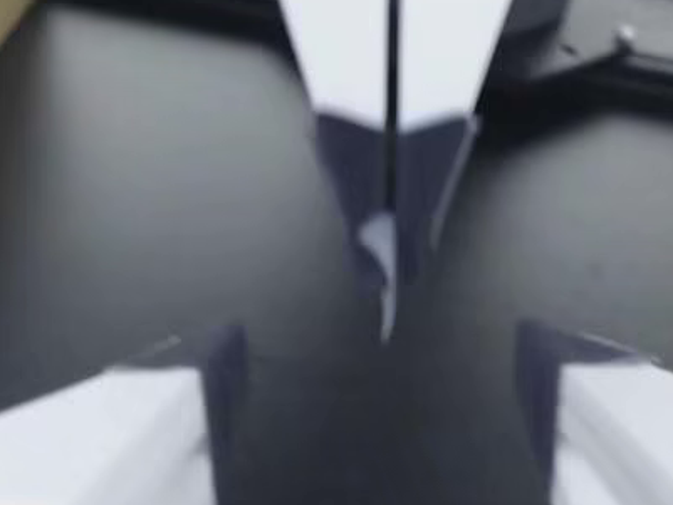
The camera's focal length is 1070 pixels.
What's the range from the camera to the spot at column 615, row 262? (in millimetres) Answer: 484 millimetres
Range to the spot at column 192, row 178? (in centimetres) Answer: 49.6 centimetres
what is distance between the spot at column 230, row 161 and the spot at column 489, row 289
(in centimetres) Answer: 13.7 centimetres
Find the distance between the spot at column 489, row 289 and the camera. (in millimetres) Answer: 462 millimetres
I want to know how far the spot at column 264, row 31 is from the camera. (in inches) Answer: 23.4 inches
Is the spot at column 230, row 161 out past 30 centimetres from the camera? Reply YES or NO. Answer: YES
